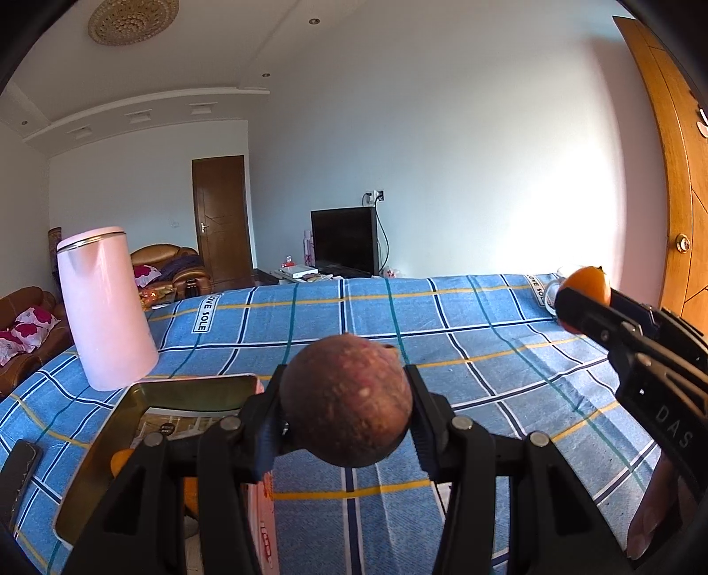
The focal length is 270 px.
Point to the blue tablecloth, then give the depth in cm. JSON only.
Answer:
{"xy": [465, 354], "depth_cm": 32.4}

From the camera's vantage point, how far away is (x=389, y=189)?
1.638 meters

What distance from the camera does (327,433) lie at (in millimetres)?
73

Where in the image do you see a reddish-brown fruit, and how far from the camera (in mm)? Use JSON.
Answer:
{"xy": [346, 401], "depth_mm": 74}

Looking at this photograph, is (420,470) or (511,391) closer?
(420,470)

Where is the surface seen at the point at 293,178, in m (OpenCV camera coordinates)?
(-0.576, -1.343, 2.670)

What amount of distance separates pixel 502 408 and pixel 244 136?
15.857 ft

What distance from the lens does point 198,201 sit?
3.541m

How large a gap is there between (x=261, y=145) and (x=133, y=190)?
205.6cm

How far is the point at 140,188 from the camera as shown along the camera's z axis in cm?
285.9

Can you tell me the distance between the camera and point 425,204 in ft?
4.729

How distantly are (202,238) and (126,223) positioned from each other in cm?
129.2

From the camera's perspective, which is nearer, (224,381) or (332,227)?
(224,381)

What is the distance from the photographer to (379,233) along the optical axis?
5.815 feet

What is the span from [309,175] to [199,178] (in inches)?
90.68

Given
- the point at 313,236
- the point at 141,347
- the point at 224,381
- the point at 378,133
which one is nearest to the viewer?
the point at 224,381

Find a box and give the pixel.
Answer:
(89, 464)

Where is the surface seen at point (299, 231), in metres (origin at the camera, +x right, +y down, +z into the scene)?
(-0.500, -0.757, 2.804)

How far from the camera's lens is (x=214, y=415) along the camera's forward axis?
9.20 inches

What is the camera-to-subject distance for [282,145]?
272.2 centimetres
